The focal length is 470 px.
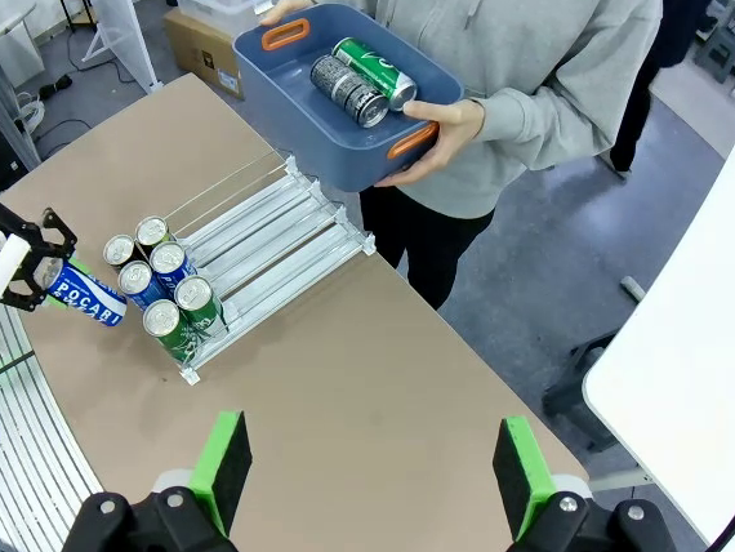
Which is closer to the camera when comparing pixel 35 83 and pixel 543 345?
pixel 543 345

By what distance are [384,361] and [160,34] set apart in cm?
274.0

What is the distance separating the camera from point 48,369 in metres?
0.656

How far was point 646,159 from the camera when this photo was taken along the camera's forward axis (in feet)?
7.384

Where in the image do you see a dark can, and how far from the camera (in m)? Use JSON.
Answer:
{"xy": [350, 90], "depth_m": 0.566}

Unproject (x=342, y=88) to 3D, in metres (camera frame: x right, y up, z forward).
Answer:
(-0.032, 0.243, 0.568)

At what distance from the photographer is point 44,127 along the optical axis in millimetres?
2085

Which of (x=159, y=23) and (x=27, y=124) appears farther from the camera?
(x=159, y=23)

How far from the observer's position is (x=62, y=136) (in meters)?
2.051

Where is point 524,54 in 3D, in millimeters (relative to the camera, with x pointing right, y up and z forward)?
(208, 296, 547)

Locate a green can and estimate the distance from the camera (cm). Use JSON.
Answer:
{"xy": [384, 70], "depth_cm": 57.0}

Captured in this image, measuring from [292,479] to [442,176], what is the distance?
0.549 metres

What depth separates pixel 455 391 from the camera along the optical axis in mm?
695

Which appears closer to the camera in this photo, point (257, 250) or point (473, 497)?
point (473, 497)

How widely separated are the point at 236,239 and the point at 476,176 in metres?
0.426

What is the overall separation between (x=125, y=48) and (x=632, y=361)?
252.4 centimetres

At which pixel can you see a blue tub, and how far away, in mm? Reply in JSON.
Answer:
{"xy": [333, 156], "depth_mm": 504}

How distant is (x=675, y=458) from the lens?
0.653 meters

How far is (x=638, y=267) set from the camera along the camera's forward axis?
6.295 feet

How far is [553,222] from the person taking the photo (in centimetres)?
197.1
